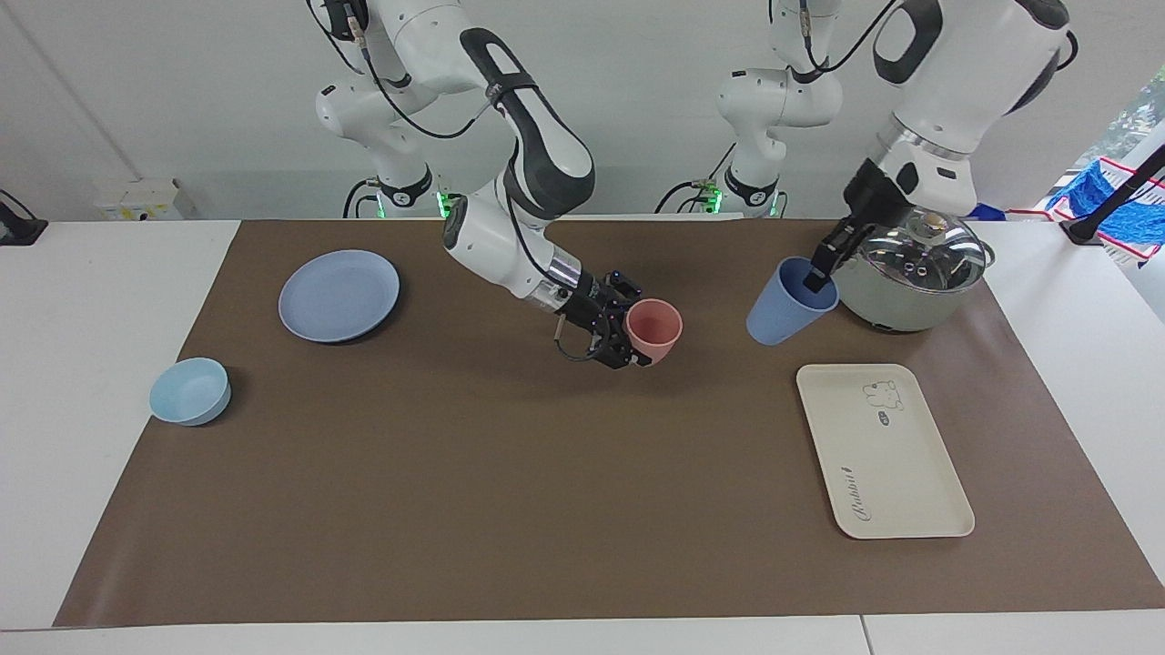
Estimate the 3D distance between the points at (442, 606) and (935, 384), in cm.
91.8
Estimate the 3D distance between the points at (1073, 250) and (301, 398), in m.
1.633
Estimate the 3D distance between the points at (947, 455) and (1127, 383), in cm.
43.8
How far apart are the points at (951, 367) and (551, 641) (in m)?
0.863
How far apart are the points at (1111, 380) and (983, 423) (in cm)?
30.0
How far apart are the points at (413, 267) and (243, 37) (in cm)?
91.6
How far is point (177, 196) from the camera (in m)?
1.876
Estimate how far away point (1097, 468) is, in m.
0.939
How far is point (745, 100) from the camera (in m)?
1.123
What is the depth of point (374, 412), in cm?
96.5
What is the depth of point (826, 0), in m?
0.953
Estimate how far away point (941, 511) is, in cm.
87.9
